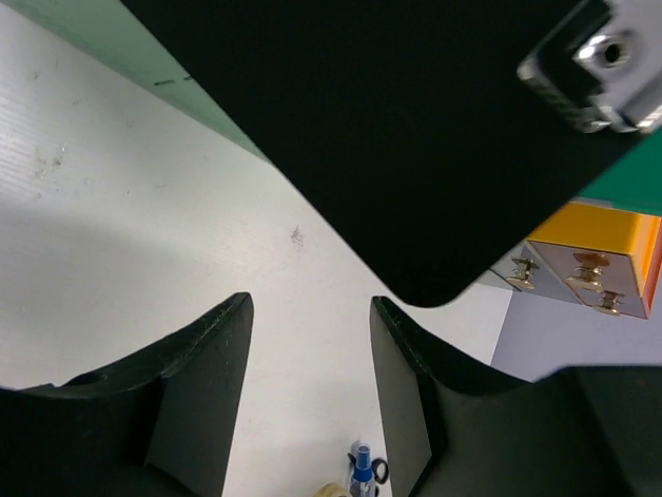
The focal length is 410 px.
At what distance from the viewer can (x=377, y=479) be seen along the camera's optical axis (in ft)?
1.817

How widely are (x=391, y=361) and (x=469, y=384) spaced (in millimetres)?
40

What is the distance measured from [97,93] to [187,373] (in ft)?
0.717

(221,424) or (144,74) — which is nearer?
(221,424)

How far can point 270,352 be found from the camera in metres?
0.372

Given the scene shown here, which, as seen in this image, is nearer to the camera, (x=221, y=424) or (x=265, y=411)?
(x=221, y=424)

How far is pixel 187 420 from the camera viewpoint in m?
0.082

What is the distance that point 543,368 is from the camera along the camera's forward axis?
0.823m

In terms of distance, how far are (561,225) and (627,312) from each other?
276 mm

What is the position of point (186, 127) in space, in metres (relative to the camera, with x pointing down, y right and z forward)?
(-0.082, -0.098, 0.277)

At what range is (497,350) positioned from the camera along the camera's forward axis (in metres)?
0.885

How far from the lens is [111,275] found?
0.846 feet

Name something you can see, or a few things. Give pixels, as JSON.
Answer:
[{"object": "clipboard", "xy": [394, 121]}]

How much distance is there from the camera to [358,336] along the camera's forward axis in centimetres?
47.0

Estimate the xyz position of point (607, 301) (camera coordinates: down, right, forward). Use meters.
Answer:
(0.059, 0.310, 0.459)

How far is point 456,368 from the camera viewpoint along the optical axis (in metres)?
0.080

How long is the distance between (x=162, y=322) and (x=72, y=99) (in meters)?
0.151

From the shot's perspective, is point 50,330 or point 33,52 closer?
point 33,52
